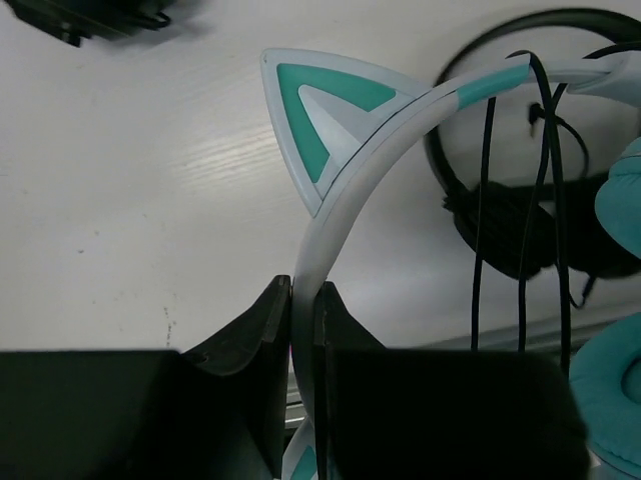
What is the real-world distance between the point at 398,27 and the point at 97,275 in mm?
322

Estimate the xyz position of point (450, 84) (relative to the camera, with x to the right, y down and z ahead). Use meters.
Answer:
(0.039, -0.047, 0.116)

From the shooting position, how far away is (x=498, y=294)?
0.31 m

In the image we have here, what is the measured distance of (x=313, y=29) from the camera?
0.894 ft

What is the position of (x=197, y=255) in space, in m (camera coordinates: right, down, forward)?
(-0.104, 0.010, 0.334)

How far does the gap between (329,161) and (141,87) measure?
0.793ft

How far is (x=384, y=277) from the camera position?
317mm

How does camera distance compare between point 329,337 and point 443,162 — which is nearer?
point 329,337

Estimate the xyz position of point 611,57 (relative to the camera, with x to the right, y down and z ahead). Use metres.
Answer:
(0.091, -0.058, 0.121)

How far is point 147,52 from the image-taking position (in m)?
0.29

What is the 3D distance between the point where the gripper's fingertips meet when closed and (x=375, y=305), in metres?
0.19

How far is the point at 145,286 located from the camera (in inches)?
13.79

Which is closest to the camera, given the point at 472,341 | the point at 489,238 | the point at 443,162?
the point at 489,238

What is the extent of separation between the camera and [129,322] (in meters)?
0.36

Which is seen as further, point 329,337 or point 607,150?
point 607,150

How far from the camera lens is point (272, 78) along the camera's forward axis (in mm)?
125

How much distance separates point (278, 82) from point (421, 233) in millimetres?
204

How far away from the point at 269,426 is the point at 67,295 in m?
0.35

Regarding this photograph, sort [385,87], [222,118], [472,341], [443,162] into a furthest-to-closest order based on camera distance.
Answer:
1. [472,341]
2. [222,118]
3. [443,162]
4. [385,87]

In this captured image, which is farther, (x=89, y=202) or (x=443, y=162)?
(x=89, y=202)

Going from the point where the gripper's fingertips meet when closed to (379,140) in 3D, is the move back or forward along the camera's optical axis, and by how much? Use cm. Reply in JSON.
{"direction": "back", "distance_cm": 2.8}

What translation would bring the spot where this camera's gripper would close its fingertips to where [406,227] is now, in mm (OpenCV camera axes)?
(72, -29, 154)

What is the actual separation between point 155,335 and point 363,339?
1.067 ft

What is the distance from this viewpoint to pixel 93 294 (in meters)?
0.36

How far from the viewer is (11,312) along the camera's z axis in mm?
380

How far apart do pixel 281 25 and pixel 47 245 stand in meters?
0.28

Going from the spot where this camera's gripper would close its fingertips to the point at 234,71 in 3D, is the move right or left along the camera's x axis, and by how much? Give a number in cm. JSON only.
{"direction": "left", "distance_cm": 5.7}
